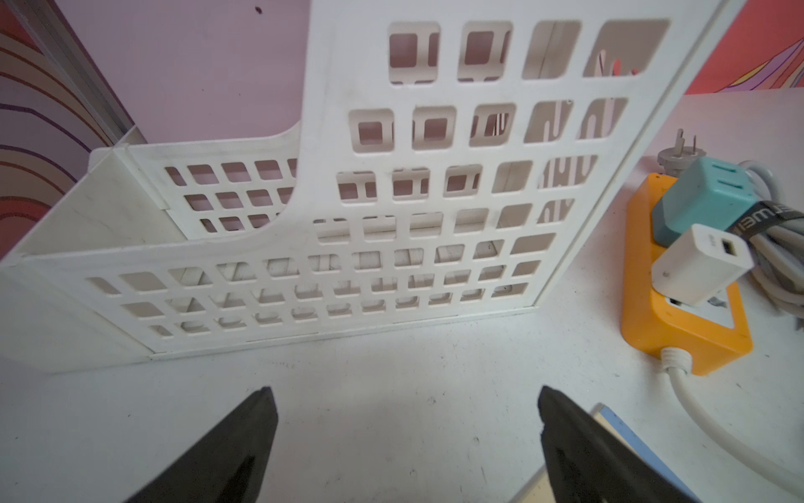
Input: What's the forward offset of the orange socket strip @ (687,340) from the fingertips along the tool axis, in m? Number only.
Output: 0.058
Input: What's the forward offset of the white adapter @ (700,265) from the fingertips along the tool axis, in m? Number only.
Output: 0.070
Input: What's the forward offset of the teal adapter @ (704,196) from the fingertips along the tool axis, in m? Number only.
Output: 0.103
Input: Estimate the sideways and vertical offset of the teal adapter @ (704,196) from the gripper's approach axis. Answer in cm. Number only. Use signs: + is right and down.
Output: (+18.4, -3.7)
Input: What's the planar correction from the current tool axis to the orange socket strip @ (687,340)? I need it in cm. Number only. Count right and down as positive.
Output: (+16.2, +2.8)
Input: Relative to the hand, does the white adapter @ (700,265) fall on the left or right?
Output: right
